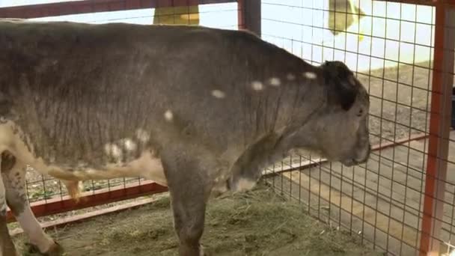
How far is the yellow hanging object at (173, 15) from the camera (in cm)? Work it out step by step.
Opposite edges: (153, 14), (199, 15)
Actual size ~ 35.9 cm
Size in pixels = sqrt((199 - 153)**2 + (15 - 14)**2) = 46 px
Focal length ~ 630 px
Distance from the camera = focal length * actual size / size in pixels = 630 * 35.9 / 46 = 491.7 cm
